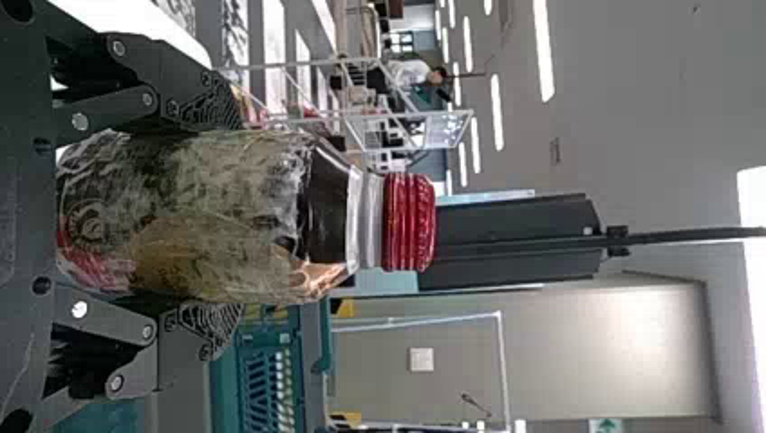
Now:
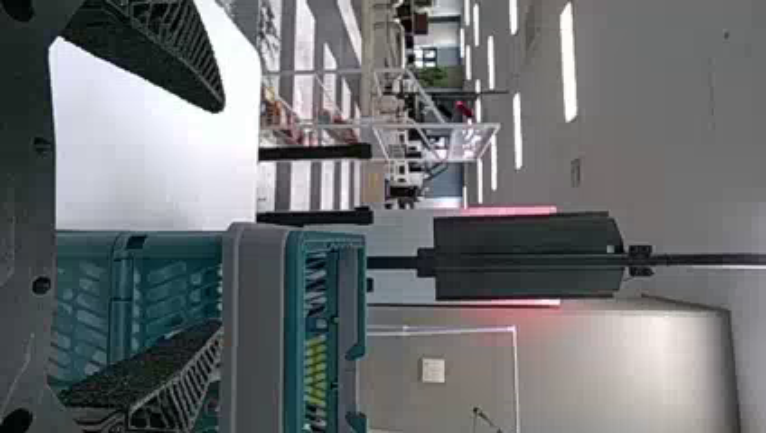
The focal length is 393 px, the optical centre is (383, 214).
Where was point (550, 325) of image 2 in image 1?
[533, 307]
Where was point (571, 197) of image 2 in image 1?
[552, 176]
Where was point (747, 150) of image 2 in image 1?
[717, 124]
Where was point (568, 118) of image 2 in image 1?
[545, 97]
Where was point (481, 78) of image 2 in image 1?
[458, 60]
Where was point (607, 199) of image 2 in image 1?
[588, 175]
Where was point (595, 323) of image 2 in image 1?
[577, 303]
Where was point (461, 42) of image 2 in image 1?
[437, 24]
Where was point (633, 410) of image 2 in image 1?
[616, 384]
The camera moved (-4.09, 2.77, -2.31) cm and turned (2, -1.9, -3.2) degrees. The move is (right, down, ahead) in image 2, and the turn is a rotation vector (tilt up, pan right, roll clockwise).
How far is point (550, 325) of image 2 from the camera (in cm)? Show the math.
In image 1: (533, 307)
Lens distortion: small
Without the rotation = (533, 307) rotated by (-2, 1.9, 3.2) degrees = (544, 332)
Disparity in y = 332 - 325 = 7 px, too small to triangulate
Depth: about 212.9 cm
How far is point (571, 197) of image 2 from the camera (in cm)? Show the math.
In image 1: (552, 176)
Lens distortion: small
Without the rotation = (552, 176) rotated by (-2, 1.9, 3.2) degrees = (569, 199)
Disparity in x = 569 - 571 = -2 px, too small to triangulate
Depth: about 400.7 cm
